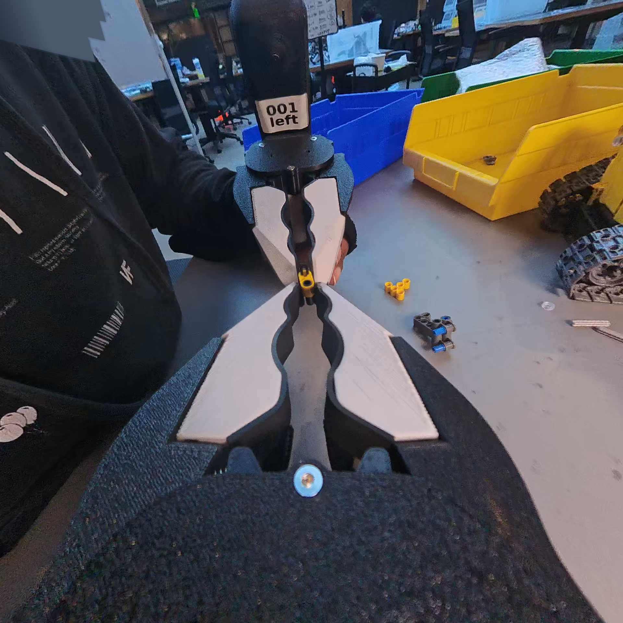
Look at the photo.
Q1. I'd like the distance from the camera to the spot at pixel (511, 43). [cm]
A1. 256.0 cm

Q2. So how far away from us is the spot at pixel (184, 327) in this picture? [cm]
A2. 28.0 cm

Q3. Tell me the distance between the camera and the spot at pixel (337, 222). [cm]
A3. 17.5 cm

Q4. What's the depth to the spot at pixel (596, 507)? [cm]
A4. 13.3 cm

